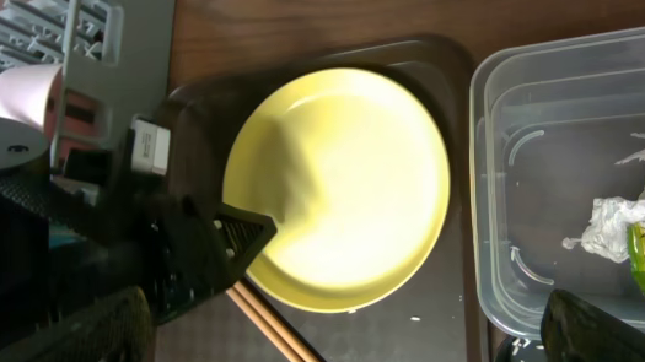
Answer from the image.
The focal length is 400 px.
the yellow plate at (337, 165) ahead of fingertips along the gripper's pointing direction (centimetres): 22.4
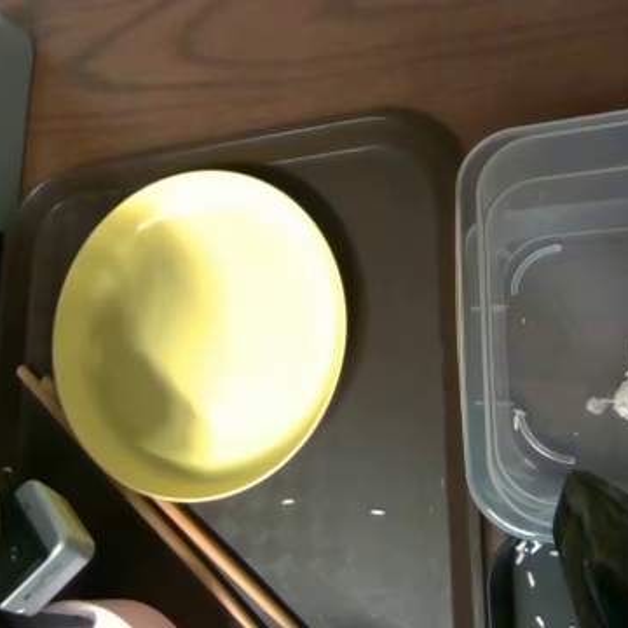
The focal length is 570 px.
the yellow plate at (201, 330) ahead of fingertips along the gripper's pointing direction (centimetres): 22.7
